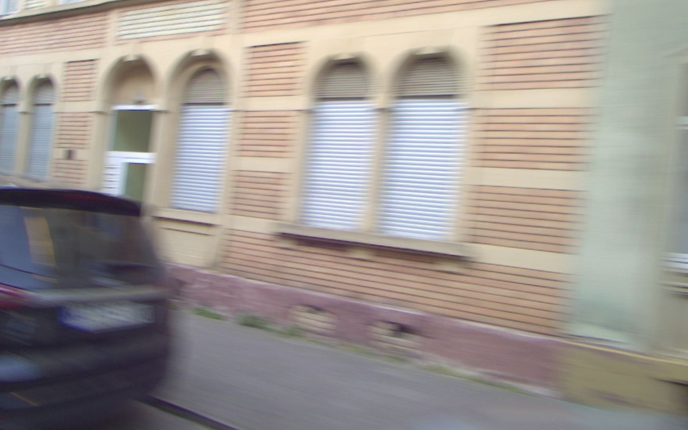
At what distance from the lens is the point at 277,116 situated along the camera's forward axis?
7291 millimetres

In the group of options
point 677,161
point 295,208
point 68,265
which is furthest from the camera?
point 295,208

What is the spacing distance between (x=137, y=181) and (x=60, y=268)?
730 cm

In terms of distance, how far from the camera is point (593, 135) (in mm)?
5613

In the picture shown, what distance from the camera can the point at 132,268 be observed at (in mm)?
3096

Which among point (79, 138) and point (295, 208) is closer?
point (295, 208)

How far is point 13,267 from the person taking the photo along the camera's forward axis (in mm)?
2576

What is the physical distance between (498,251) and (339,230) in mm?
1891

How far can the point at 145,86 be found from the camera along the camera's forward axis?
28.6 ft

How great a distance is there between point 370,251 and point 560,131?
7.82 feet

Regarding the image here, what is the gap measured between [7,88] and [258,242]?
277 inches

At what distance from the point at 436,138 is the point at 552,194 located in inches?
57.4

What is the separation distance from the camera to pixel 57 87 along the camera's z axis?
938cm

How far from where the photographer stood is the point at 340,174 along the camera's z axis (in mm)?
6984

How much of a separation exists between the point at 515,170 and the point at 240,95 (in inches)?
152

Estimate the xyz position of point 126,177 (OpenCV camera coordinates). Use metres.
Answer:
(-3.74, -0.63, 8.96)

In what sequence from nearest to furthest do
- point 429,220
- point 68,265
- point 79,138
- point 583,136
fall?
point 68,265 < point 583,136 < point 429,220 < point 79,138

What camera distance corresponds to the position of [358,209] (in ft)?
22.5

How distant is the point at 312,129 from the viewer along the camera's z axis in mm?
7159

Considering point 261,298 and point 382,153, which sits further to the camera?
point 261,298

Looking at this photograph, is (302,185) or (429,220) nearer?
(429,220)

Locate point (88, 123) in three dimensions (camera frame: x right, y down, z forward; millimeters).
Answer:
(-4443, -1539, 8983)

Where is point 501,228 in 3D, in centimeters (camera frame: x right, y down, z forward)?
(166, 14, 591)
